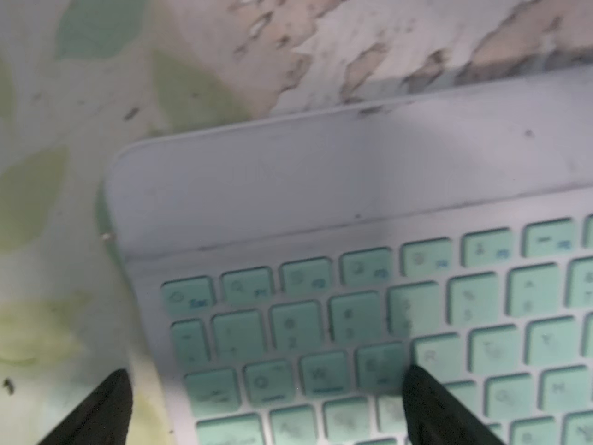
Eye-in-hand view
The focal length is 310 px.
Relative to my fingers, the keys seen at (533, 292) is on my right.
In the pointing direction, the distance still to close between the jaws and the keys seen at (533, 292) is 0.6cm.
